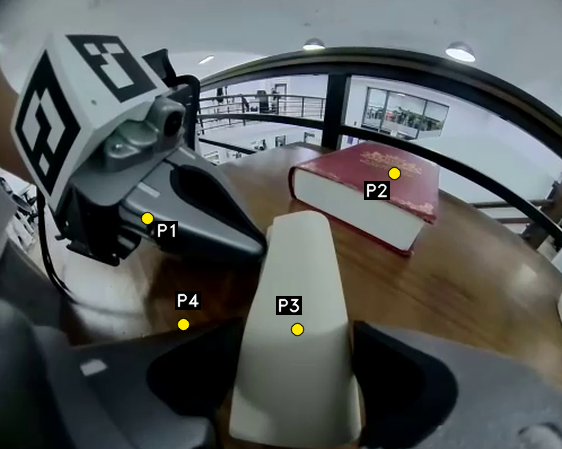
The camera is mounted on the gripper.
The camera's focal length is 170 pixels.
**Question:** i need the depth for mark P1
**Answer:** About 8.5 cm

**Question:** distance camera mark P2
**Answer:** About 20.9 cm

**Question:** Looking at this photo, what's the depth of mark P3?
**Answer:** About 7.9 cm

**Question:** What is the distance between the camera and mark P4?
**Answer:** About 11.1 cm

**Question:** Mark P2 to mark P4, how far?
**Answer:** About 29.7 cm

